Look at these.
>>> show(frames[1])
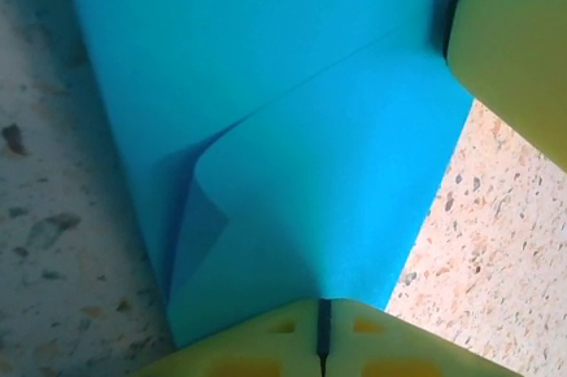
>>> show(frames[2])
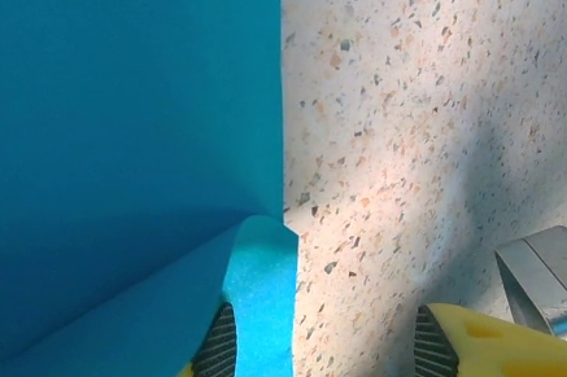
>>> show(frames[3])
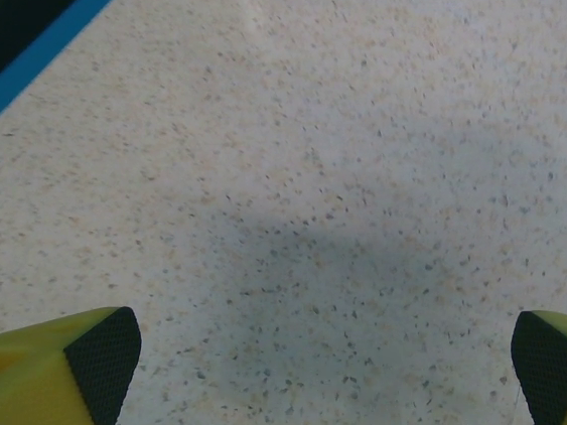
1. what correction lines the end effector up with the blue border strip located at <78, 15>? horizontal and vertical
left 0.209 metres; up 0.052 metres
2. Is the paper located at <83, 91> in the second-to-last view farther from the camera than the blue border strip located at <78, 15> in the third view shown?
no
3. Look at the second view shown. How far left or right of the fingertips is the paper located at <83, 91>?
left 0.029 metres
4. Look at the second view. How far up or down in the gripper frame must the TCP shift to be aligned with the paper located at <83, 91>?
up 0.051 metres
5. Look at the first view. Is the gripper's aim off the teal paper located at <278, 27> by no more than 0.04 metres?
no
